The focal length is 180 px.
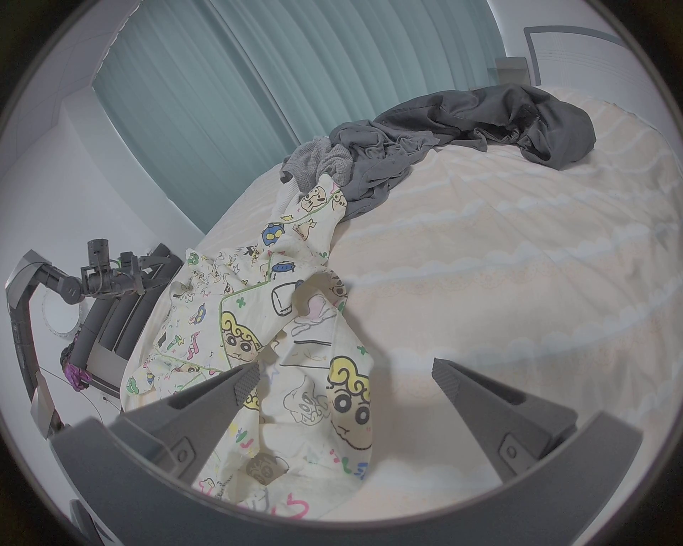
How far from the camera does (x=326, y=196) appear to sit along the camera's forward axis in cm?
27.2

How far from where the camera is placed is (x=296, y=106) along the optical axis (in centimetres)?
97.3

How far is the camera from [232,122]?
104.2cm

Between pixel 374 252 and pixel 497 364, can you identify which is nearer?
pixel 497 364

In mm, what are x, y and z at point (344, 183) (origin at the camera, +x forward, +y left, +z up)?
(255, -6, 132)

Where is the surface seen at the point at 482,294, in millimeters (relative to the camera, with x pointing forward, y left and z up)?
(117, -107, -17)

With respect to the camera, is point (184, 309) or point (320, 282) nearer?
point (320, 282)

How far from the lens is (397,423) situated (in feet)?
0.303

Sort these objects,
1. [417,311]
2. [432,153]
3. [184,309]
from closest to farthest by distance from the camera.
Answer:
[417,311] < [432,153] < [184,309]

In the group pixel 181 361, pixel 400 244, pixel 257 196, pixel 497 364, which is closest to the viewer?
pixel 497 364

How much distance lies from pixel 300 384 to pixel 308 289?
3.05 inches

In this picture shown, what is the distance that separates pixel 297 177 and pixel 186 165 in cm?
195.0

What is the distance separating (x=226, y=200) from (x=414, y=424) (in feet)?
7.015

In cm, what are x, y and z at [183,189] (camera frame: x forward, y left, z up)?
(148.9, 169.5, 89.7)

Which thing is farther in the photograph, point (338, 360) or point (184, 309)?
point (184, 309)

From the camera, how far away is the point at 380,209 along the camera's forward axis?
0.243 m

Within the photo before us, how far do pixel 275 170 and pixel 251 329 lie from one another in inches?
44.26

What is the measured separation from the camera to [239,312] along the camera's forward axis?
13.5 cm

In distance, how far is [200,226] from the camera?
6.216ft

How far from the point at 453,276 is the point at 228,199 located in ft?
6.774

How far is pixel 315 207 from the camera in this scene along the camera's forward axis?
0.926 feet

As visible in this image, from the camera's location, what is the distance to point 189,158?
4.067ft

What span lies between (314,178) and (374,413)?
32.0cm
